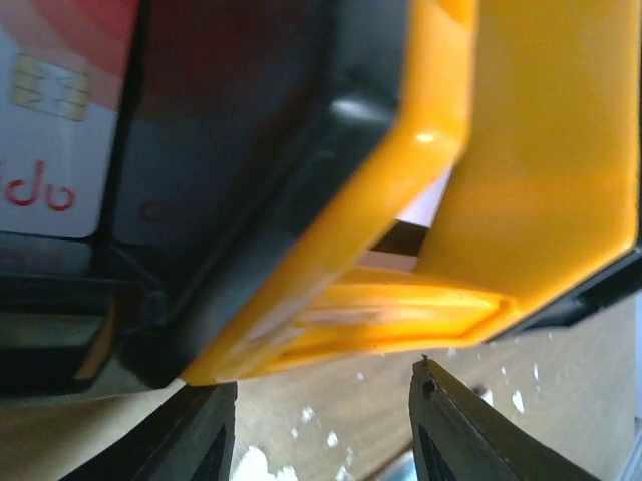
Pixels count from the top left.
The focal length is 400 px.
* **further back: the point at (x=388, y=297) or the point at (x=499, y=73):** point at (x=499, y=73)
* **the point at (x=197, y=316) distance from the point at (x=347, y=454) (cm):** 11.8
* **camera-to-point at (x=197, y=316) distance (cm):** 6.1
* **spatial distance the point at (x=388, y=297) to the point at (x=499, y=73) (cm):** 11.1
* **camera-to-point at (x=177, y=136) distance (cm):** 6.3
